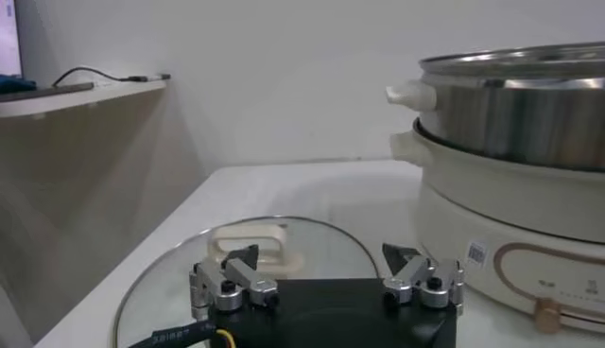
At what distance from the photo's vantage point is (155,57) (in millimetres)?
680

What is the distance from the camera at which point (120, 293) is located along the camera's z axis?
1.186ft

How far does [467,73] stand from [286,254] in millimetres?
244

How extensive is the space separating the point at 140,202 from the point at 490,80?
83.1 centimetres

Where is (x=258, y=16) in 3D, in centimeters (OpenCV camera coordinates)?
(-9.5, -32.4, 62.6)

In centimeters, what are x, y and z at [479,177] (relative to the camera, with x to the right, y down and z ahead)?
(15.2, 0.0, 26.9)

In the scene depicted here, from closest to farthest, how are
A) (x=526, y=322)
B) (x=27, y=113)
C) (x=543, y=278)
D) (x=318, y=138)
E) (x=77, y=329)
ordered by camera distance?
(x=543, y=278) < (x=526, y=322) < (x=77, y=329) < (x=27, y=113) < (x=318, y=138)

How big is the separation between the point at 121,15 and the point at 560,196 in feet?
2.65

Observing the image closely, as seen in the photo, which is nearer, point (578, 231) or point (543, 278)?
point (578, 231)

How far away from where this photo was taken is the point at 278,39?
63.8 cm

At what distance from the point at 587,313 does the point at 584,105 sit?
0.17 m

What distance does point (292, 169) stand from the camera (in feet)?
2.27

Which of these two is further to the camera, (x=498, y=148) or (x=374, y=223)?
(x=374, y=223)

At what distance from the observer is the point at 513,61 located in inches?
8.76

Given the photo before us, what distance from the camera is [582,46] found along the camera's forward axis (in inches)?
15.44

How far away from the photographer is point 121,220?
844 mm

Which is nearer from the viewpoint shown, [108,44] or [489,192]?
[489,192]

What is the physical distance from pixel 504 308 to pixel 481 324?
0.03m

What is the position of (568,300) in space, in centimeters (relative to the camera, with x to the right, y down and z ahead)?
(21.1, 9.9, 24.7)

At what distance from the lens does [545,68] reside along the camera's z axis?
207mm

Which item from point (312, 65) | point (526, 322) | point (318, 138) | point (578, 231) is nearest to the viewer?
point (578, 231)

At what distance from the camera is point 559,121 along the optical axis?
211 mm

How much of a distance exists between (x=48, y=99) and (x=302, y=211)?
40.3 centimetres
